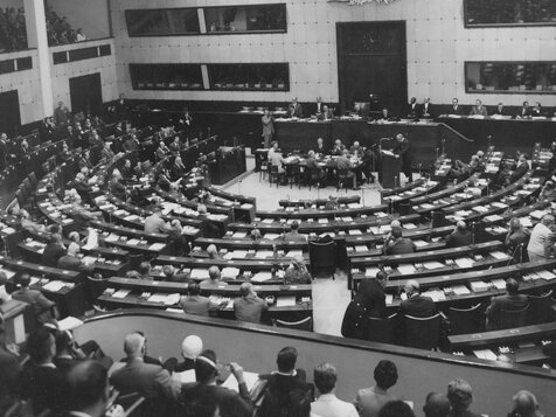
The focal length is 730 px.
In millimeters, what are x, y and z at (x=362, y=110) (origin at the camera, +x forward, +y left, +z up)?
(24486, -2873, 3328)

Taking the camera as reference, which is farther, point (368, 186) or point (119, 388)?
point (368, 186)

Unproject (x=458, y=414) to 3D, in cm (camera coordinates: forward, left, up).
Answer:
(548, -137, -156)

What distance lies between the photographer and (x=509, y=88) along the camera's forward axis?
77.4ft

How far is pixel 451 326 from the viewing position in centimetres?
1008

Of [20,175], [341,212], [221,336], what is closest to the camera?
[221,336]

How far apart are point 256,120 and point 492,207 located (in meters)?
13.4

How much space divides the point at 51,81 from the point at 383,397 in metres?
23.2

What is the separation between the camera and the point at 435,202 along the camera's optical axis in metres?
15.9

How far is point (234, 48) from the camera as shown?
2752cm

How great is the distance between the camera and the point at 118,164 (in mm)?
20840

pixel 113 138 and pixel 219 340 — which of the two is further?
pixel 113 138

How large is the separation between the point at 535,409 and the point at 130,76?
1059 inches

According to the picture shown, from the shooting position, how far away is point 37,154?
21193mm

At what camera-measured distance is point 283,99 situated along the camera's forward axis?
27200 millimetres

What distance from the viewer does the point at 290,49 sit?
26591mm

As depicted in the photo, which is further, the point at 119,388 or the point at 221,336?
the point at 221,336

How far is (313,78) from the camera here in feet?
86.9

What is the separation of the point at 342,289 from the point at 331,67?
572 inches

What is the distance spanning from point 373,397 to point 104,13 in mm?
26688

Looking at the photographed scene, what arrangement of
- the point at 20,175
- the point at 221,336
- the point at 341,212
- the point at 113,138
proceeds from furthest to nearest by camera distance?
the point at 113,138
the point at 20,175
the point at 341,212
the point at 221,336

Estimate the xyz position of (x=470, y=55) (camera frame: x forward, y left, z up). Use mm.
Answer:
(23889, -6387, 5087)

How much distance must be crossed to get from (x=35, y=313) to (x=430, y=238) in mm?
8286
